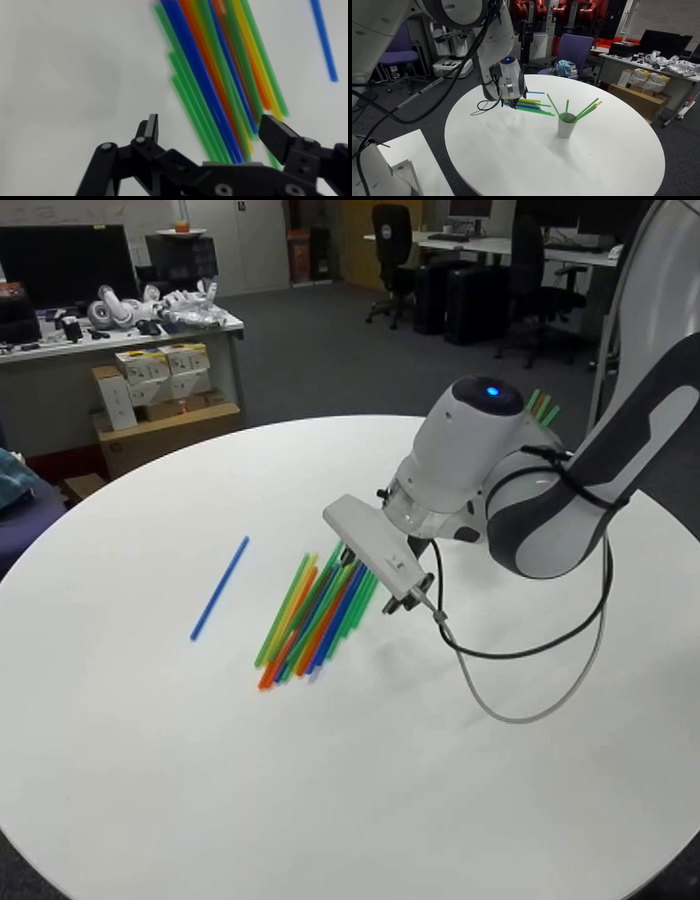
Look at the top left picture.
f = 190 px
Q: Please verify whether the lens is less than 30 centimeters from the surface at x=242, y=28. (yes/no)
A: Yes
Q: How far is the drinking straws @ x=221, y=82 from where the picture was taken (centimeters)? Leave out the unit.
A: 20.9
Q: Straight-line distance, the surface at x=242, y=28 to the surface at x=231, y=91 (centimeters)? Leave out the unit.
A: 7.1
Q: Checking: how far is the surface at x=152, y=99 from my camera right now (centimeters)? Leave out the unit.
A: 18.6
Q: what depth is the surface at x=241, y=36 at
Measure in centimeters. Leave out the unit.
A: 20.8
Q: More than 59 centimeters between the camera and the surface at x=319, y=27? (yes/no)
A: No
